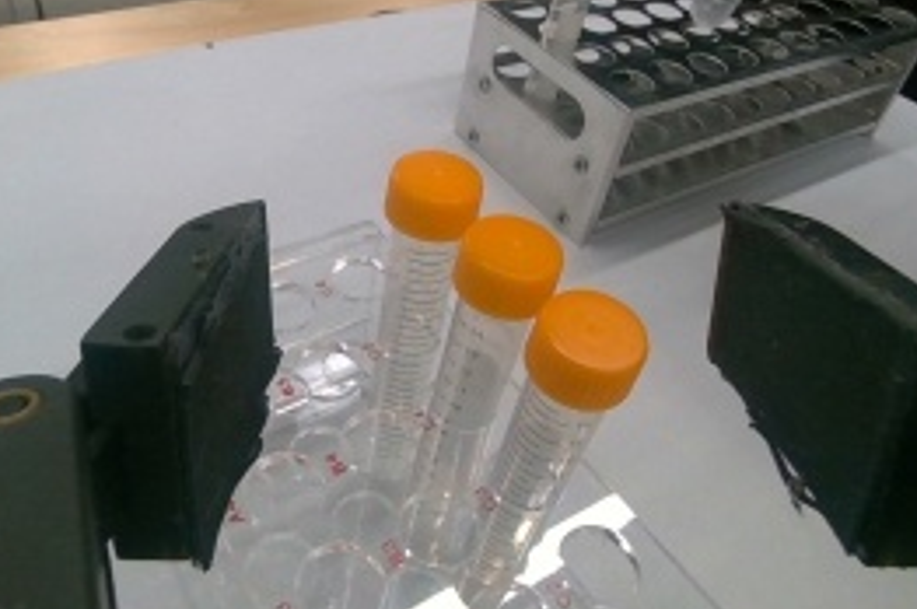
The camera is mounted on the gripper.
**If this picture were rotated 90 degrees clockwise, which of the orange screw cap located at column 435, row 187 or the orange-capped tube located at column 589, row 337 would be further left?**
The orange-capped tube.

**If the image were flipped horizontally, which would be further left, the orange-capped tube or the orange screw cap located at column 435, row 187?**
The orange-capped tube.

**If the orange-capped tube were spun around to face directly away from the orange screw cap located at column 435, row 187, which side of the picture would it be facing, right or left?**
Right.

